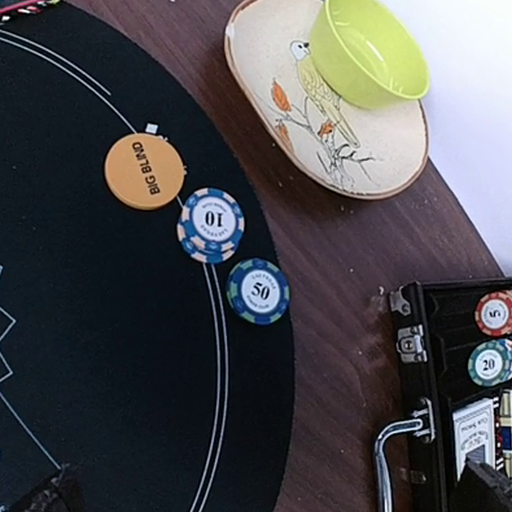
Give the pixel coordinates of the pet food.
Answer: I don't see the pet food anywhere in the frame.
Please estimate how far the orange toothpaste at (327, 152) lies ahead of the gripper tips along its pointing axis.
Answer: No orange toothpaste in view, so I can't say.
Vertical offset of the green bowl at (368, 47) w.r.t. gripper axis, end-effector frame.
Answer: up by 12.2 cm
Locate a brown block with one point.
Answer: This photo doesn't show any brown block.
